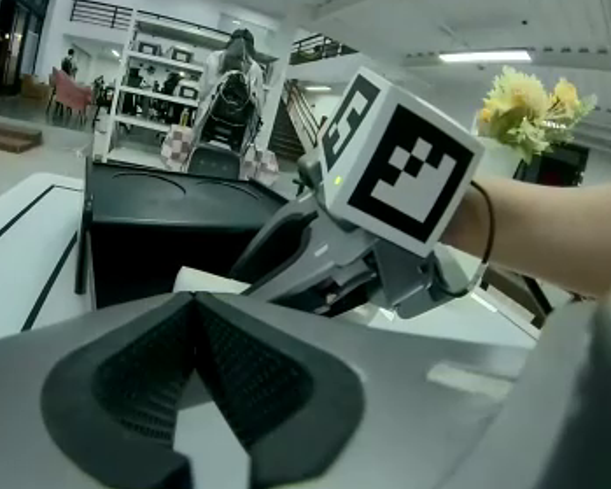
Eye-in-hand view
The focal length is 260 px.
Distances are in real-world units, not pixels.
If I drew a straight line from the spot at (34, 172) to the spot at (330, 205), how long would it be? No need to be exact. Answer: 290 centimeters.
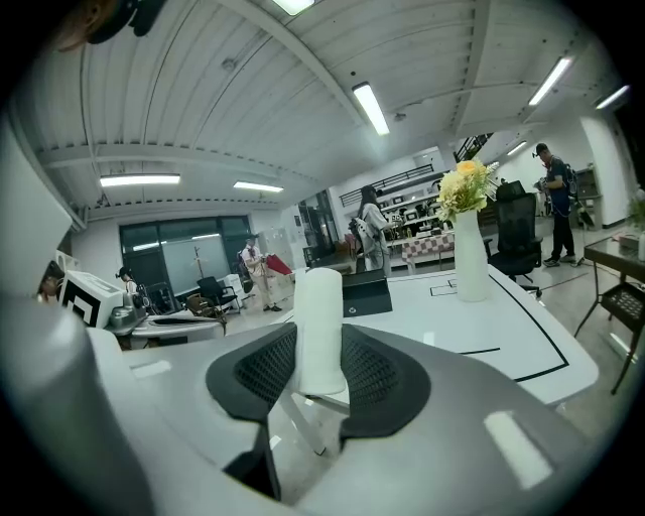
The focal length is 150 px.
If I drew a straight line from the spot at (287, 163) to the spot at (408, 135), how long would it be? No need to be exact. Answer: 281 centimeters.
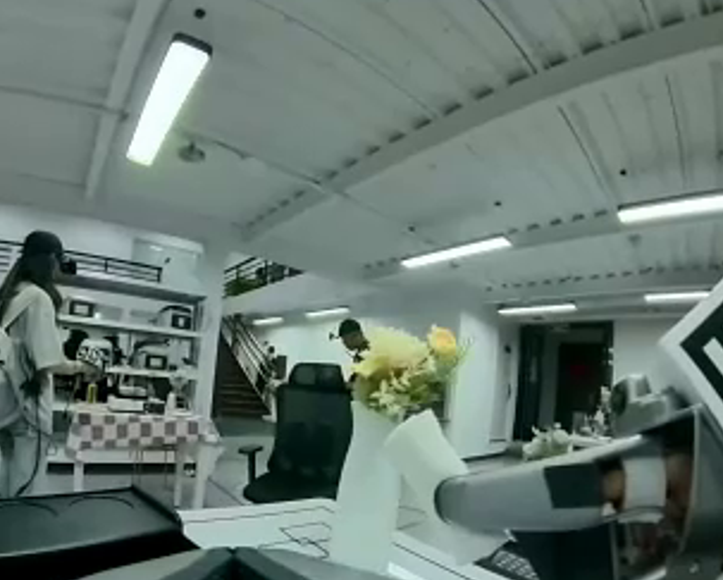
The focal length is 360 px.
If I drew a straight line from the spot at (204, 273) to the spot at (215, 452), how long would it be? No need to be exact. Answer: 269 centimeters.
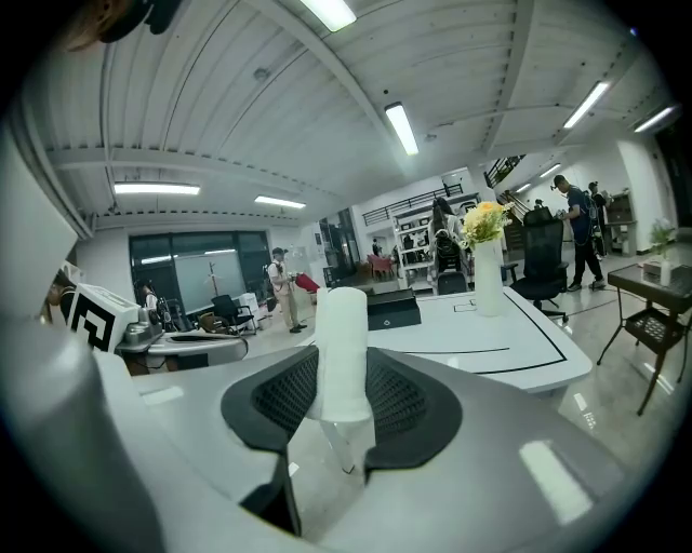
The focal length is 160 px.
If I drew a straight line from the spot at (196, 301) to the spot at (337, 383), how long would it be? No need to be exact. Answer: 446 centimeters.
